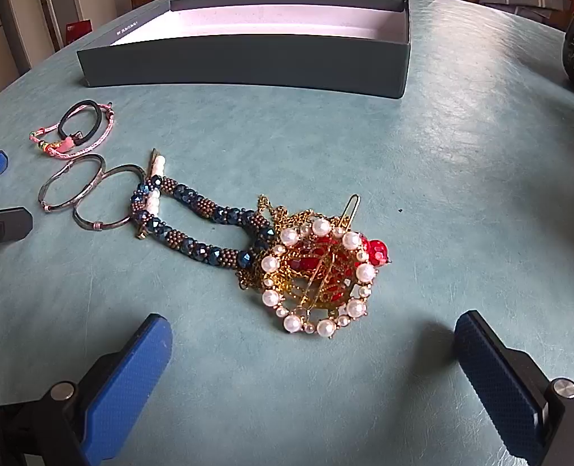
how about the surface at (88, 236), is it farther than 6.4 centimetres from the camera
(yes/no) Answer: yes
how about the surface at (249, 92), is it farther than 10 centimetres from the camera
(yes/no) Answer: yes
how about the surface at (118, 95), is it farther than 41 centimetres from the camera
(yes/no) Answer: no
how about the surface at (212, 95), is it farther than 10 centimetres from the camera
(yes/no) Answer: yes
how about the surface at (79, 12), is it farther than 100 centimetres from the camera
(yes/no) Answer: yes
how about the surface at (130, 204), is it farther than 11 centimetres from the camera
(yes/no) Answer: yes
